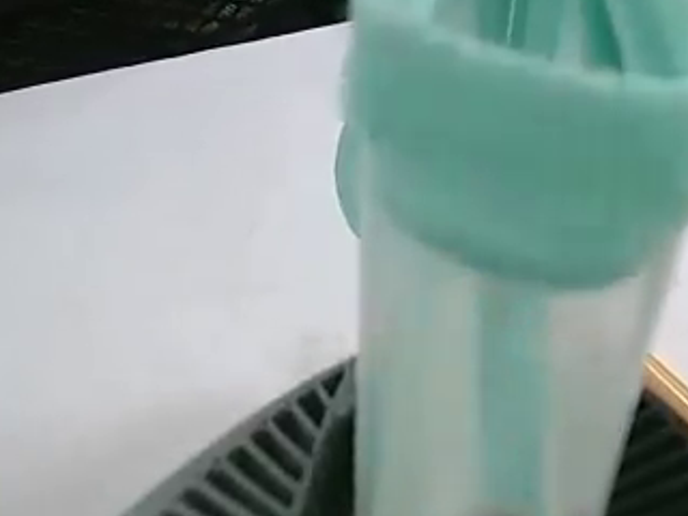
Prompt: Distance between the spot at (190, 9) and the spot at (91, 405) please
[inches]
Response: Straight line: 19.9 in.

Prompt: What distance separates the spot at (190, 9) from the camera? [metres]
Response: About 0.761 m from the camera.

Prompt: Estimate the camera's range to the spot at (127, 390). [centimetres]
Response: It's about 32.2 cm away.

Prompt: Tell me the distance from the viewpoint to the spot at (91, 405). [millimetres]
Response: Roughly 318 mm from the viewpoint.

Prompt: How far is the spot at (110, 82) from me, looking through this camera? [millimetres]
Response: Depth: 462 mm.

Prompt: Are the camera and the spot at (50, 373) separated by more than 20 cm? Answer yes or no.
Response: Yes.

